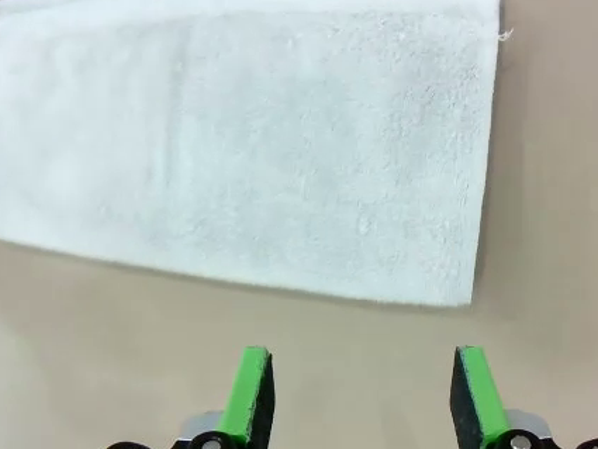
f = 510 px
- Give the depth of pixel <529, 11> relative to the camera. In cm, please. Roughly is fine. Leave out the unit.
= 21
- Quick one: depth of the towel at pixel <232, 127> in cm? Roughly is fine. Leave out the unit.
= 27
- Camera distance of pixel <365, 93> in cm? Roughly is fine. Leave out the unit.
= 24
